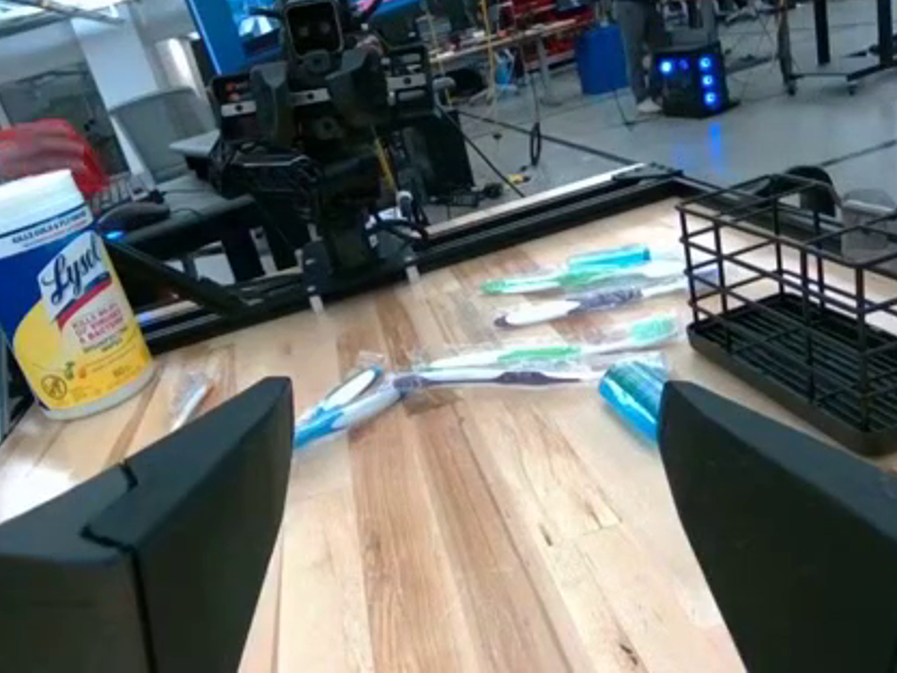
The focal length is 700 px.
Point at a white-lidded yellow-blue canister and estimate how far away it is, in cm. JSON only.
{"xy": [31, 244], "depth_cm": 58.9}
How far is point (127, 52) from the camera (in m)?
4.889
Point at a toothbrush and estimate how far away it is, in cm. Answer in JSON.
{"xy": [652, 330], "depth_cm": 50.4}
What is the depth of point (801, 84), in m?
4.813
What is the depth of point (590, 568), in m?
0.319
